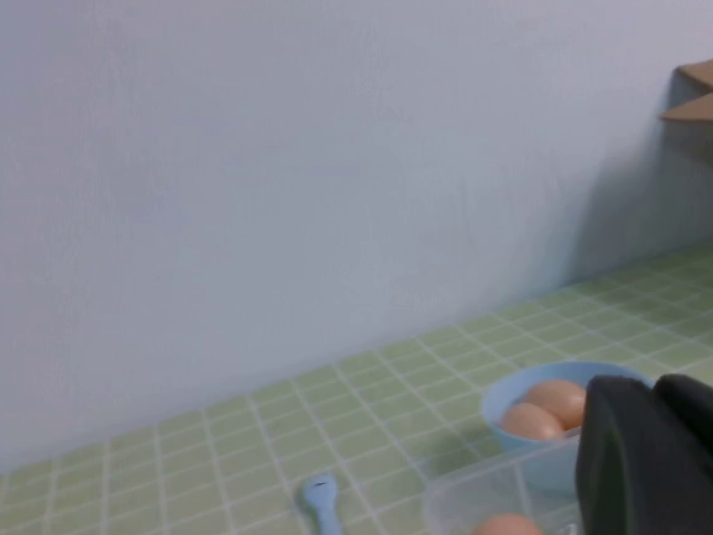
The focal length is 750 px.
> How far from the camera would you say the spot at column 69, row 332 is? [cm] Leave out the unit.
71.7
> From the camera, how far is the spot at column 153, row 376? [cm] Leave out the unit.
75.1
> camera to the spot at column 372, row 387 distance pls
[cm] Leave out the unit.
73.9
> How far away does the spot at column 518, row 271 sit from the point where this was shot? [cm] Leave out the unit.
84.8
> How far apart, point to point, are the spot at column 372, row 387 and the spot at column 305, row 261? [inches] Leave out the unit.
5.7
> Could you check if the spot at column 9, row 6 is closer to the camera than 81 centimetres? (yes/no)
Yes.
